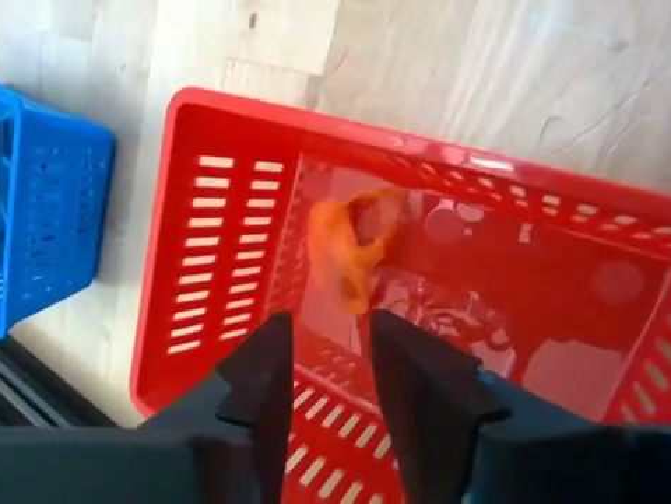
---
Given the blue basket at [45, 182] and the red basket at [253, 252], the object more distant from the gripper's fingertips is the blue basket.
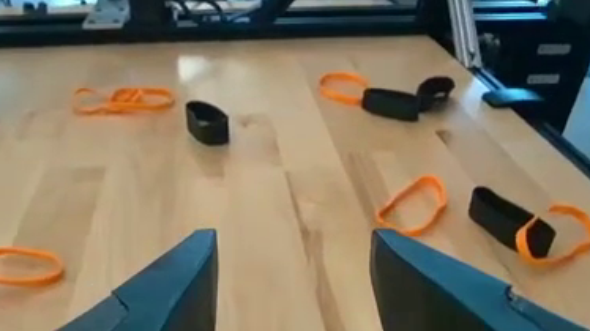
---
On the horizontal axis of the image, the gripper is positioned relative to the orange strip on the left.
